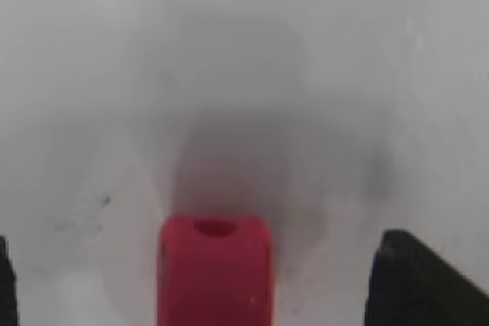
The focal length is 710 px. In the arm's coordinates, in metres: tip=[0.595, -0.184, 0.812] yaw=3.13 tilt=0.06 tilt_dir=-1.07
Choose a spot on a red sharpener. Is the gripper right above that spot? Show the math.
Red sharpener: at (214, 258)
Going straight down, the gripper lands at: (189, 256)
Gap right in the picture ≈ 0.004 m
Gap up in the picture ≈ 0.001 m
Picture right, in the arm's axes = (cos(yaw), sin(yaw)) = (cos(3.13), sin(3.13)) = (-1.000, 0.012)
Picture up, in the arm's axes = (-sin(yaw), cos(yaw)) = (-0.012, -1.000)
Move = gap right × picture right + gap up × picture up = 0.004 × (-1.000, 0.012) + 0.001 × (-0.012, -1.000) = (-0.004, -0.001) m
Goal = tip + move = (0.595, -0.184) + (-0.004, -0.001) = (0.591, -0.185) m
Length of the move = √((-0.004)² + (-0.001)²) = 0.004 m
Lined up (within 0.02 m)? 0.004 < 0.02, so yes
